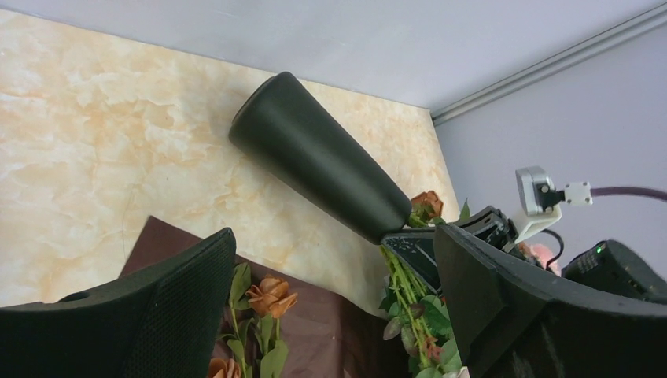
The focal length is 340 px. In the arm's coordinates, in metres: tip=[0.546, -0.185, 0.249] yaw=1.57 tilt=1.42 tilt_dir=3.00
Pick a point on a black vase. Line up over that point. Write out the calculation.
Black vase: pixel (285, 131)
Where the gripper would land: (159, 299)
Gap right in the image ≈ 0.052 m
Gap up in the image ≈ 0.157 m
Image right, in the arm's axes = (cos(yaw), sin(yaw)) = (cos(1.57), sin(1.57)) = (0.001, 1.000)
Image up, in the arm's axes = (-sin(yaw), cos(yaw)) = (-1.000, 0.001)
Move = gap right · image right + gap up · image up = 0.052 · (0.001, 1.000) + 0.157 · (-1.000, 0.001) = (-0.157, 0.052) m
New position = tip + move = (0.546, -0.185) + (-0.157, 0.052) = (0.389, -0.133) m
Length of the move = √((-0.157)² + 0.052²) = 0.165 m
Already lined up (within 0.02 m)? 0.165 ≥ 0.02, so no
